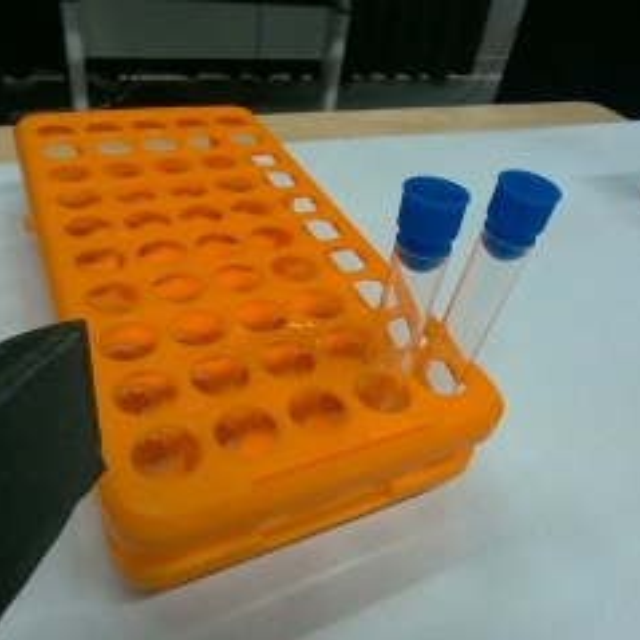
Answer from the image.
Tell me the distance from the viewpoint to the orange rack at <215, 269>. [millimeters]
I'd say 218 millimeters.
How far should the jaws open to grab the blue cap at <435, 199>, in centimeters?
Roughly 1.4 centimeters.
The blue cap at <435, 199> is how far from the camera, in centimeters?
About 14.3 centimeters.
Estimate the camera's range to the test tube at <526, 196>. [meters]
0.143 meters or so.
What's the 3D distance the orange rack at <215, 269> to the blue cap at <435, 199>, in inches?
4.0 inches
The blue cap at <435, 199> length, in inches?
0.9 inches end to end.
